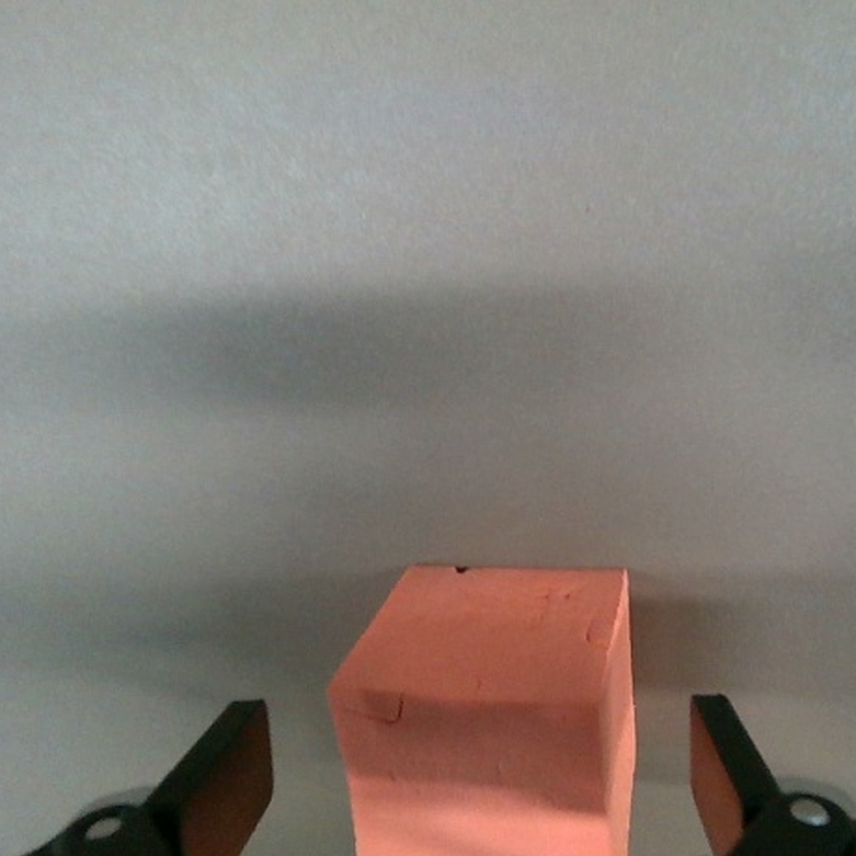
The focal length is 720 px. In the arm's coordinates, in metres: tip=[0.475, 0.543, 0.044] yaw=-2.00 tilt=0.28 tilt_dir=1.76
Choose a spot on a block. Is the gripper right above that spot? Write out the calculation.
Block: pixel (481, 698)
Where the gripper would land: (482, 711)
Error right in the image ≈ 0.006 m
Error up in the image ≈ 0.017 m
Image right, in the arm's axes = (cos(yaw), sin(yaw)) = (cos(-2.00), sin(-2.00)) = (-0.416, -0.909)
Image up, in the arm's axes = (-sin(yaw), cos(yaw)) = (0.909, -0.416)
Move = error right × image right + error up × image up = 0.006 × (-0.416, -0.909) + 0.017 × (0.909, -0.416) = (0.013, -0.013) m
New position = tip + move = (0.475, 0.543) + (0.013, -0.013) = (0.488, 0.530) m
Length of the move = √(0.013² + (-0.013)²) = 0.018 m
Lined up (within 0.02 m)? 0.018 < 0.02, so yes
